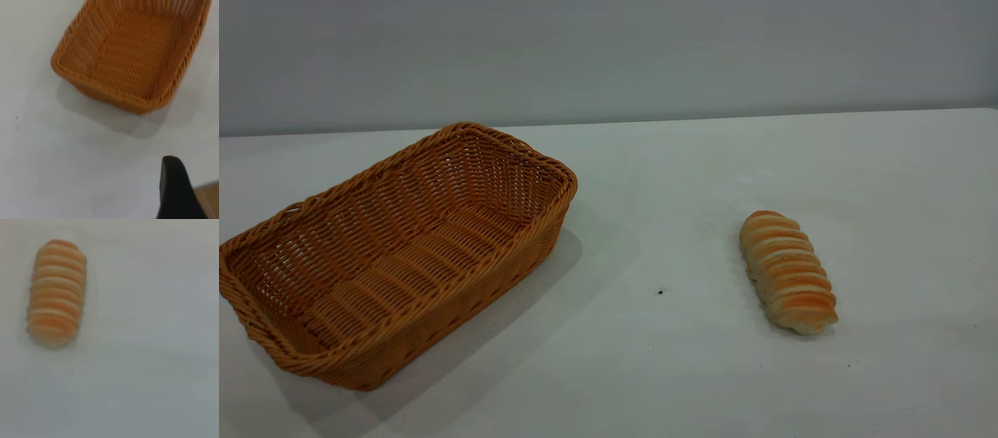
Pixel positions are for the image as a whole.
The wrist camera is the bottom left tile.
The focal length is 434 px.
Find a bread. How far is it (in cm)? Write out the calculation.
Position in the image: (57, 292)
Edges: (30, 290), (84, 297)
Size in pixels = sqrt((84 - 30)**2 + (297 - 290)**2) = 54 px
True size ~ 6.3 cm
Depth = focal length * true size / size in pixels = 434 * 6.3 / 54 = 50.6 cm
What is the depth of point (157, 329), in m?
0.519
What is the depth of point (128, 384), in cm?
48.1
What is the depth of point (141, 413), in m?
0.463
